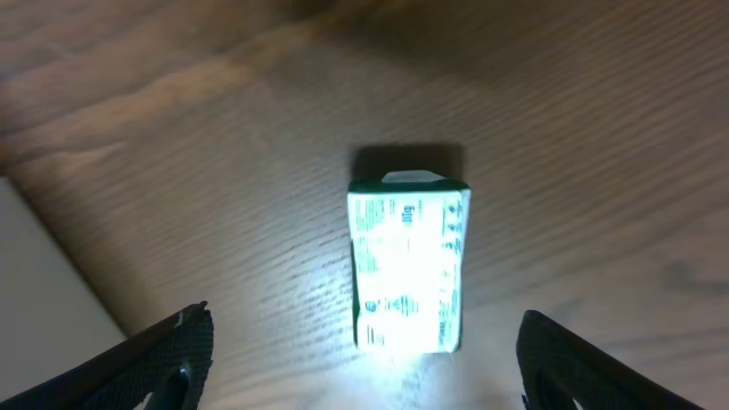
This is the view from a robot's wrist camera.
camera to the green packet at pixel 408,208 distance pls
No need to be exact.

It's about 17 cm away.

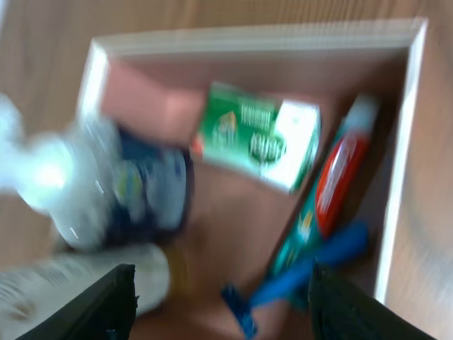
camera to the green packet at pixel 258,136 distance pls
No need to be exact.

It's about 22 cm away.

